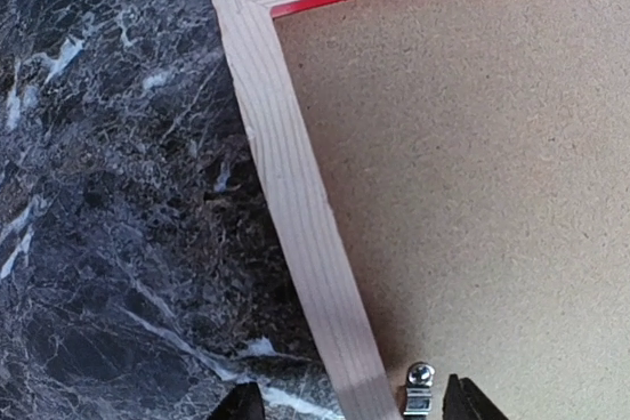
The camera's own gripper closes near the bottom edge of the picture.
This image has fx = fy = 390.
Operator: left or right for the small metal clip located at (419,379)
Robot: Right.
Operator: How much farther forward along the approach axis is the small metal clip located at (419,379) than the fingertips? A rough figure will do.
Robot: About 13 mm.
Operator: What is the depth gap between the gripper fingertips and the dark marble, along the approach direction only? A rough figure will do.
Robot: About 27 mm.
